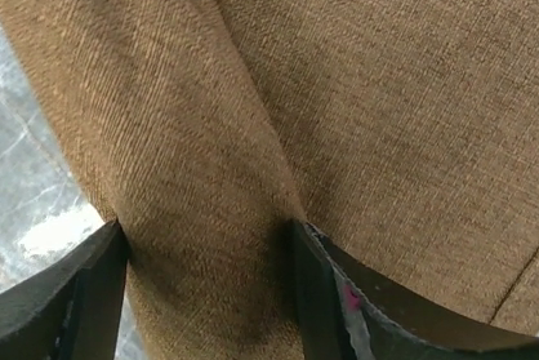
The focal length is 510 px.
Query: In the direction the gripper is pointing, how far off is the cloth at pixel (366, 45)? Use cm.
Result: Around 3.7 centimeters to go.
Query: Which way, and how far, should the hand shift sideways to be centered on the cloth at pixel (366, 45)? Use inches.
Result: Around 1.8 inches to the right.
